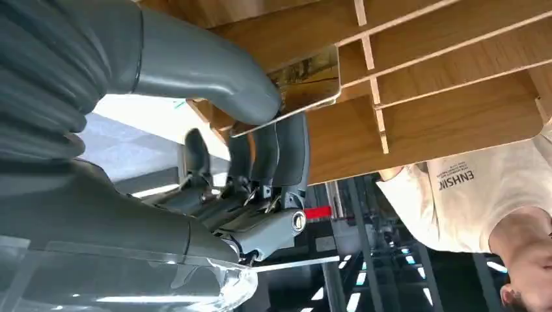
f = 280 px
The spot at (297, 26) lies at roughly 0.145 meters from the camera.
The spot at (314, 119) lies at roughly 0.243 meters from the camera.
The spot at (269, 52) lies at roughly 0.148 meters from the camera.
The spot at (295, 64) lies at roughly 0.141 meters from the camera.
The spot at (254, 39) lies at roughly 0.153 meters from the camera.
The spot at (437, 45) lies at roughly 0.145 meters from the camera.
